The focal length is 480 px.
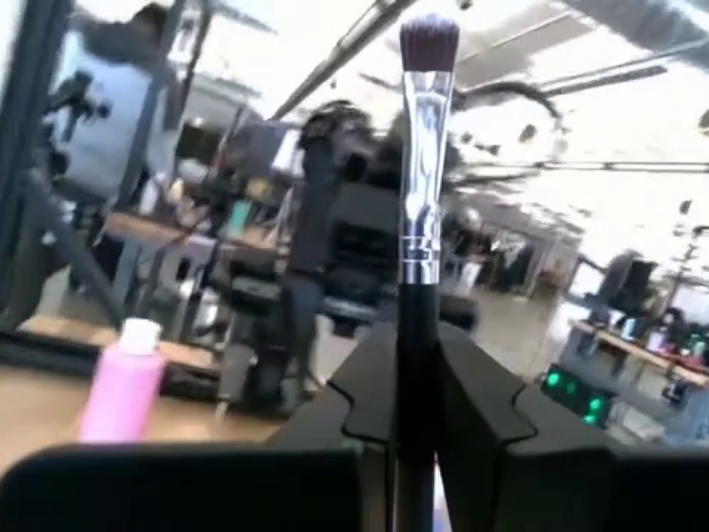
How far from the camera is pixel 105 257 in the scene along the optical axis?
6.056 feet

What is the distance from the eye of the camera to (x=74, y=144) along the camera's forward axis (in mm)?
1932

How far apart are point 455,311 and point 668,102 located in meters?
4.471

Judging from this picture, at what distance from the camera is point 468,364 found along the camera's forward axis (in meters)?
0.083

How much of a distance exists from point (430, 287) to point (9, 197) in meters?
0.628

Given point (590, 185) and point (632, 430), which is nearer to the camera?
point (632, 430)

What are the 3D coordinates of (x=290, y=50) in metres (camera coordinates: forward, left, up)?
(3.840, 0.512, 1.723)

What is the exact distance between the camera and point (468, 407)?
72 millimetres

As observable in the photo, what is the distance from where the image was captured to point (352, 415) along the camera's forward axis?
0.065 m

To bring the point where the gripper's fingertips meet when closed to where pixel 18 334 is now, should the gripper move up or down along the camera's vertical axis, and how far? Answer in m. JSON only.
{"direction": "down", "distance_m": 0.072}

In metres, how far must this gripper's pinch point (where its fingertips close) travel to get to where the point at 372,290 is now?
0.230

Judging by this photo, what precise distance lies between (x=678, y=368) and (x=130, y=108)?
133.12 inches

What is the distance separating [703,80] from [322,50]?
280.9 cm

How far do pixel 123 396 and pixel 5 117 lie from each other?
0.369 meters

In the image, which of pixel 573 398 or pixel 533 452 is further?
pixel 573 398

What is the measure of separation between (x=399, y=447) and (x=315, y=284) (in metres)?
0.249

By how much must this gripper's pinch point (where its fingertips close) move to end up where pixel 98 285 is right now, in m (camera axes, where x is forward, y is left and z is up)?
(0.486, 0.327, -0.007)

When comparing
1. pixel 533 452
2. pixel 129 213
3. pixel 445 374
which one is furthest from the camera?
pixel 129 213

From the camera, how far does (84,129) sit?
194.4 cm

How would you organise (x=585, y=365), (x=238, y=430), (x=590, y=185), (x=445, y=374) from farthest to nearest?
(x=590, y=185)
(x=585, y=365)
(x=238, y=430)
(x=445, y=374)

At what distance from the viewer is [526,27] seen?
3585 mm

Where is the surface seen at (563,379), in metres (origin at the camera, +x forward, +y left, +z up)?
(3.546, -1.571, -0.848)

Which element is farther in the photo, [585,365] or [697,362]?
[585,365]

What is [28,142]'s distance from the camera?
0.554 metres

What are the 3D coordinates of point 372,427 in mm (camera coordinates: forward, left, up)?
(62, -2, -21)

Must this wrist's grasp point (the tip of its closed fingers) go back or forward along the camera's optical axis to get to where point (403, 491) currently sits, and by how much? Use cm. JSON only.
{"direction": "back", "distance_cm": 2.3}

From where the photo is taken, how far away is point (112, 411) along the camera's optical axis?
39.7cm
